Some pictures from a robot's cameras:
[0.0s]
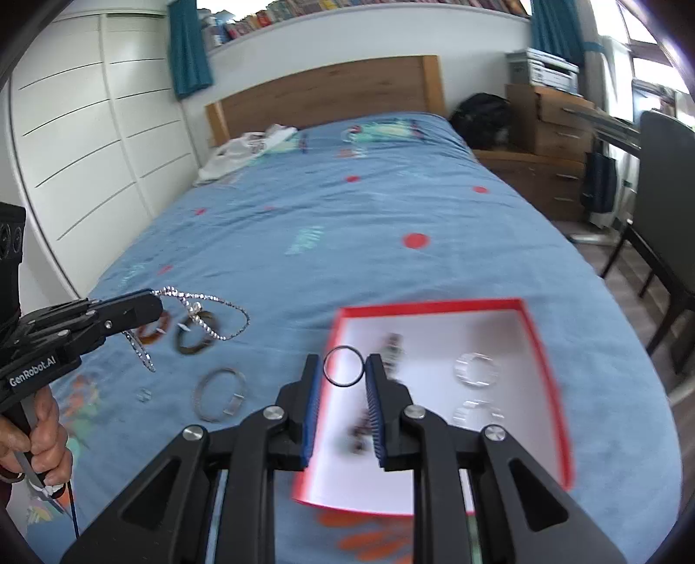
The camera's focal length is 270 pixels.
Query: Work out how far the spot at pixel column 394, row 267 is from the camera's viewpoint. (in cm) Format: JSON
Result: {"answer_cm": 37.9}
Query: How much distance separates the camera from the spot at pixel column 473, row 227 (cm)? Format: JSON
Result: {"answer_cm": 42.6}
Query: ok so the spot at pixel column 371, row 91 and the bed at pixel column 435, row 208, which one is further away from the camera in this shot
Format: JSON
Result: {"answer": "spot at pixel column 371, row 91"}
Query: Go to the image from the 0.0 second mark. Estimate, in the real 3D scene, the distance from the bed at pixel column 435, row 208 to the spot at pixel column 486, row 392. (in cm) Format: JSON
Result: {"answer_cm": 39.7}
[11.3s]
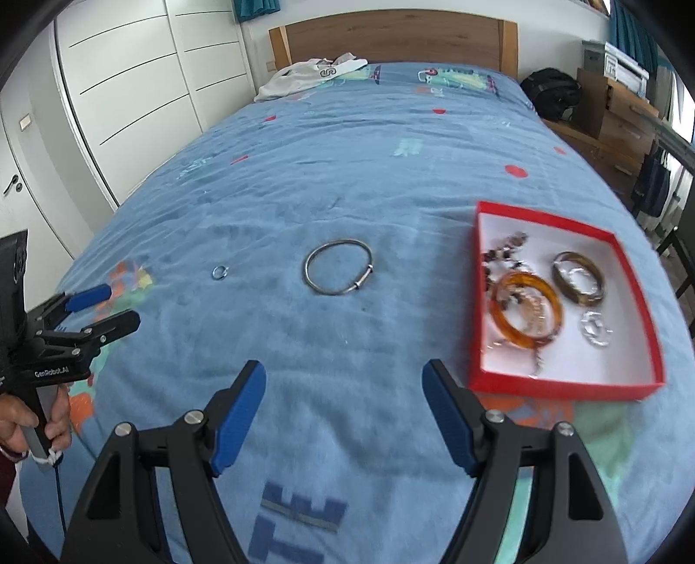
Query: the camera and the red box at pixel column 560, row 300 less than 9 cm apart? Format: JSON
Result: {"answer": false}
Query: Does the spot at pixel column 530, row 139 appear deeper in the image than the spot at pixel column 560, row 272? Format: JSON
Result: {"answer": true}
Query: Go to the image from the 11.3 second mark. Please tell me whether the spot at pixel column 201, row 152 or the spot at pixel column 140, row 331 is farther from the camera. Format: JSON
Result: {"answer": "spot at pixel column 201, row 152"}
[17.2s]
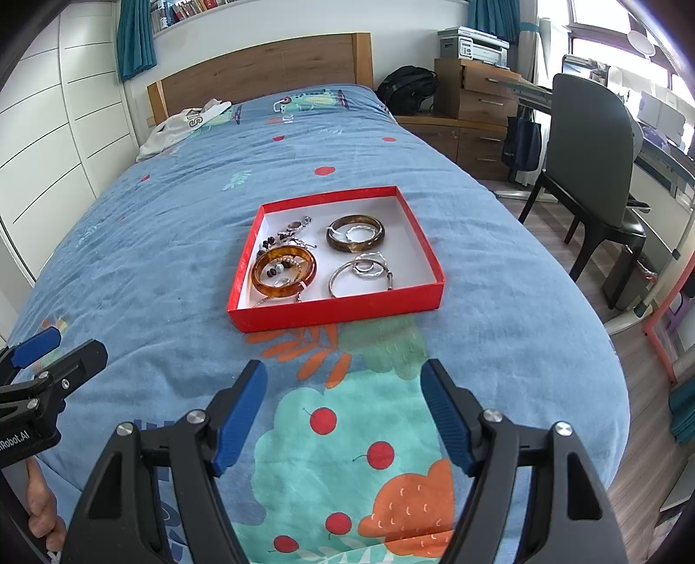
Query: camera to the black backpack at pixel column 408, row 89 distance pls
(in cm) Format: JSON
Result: {"answer_cm": 119.9}
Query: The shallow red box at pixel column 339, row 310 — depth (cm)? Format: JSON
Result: {"answer_cm": 24.0}
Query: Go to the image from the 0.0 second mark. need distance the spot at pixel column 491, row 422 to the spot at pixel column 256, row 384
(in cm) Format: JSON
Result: {"answer_cm": 23.6}
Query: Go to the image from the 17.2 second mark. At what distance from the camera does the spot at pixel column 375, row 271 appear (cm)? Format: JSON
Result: {"answer_cm": 29.7}
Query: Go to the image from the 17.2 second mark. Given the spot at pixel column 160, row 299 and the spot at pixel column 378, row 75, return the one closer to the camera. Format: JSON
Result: {"answer": "spot at pixel column 160, row 299"}
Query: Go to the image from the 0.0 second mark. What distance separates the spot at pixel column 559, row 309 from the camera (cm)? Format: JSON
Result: {"answer_cm": 25.1}
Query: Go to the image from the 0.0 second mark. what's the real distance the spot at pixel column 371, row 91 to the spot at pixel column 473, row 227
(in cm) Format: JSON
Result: {"answer_cm": 136.5}
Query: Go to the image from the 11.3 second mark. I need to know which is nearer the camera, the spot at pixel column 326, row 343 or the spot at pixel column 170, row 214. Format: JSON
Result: {"answer": "spot at pixel column 326, row 343"}
